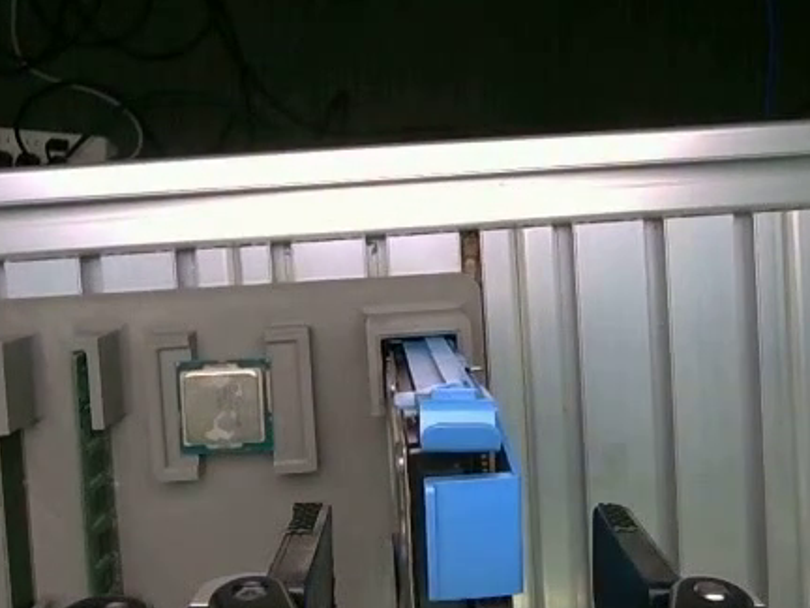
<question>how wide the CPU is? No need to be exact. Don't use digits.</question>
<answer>Three centimetres</answer>
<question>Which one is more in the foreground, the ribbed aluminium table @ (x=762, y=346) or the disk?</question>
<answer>The disk</answer>
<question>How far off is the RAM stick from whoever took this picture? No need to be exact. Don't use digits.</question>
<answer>Twenty-nine centimetres</answer>
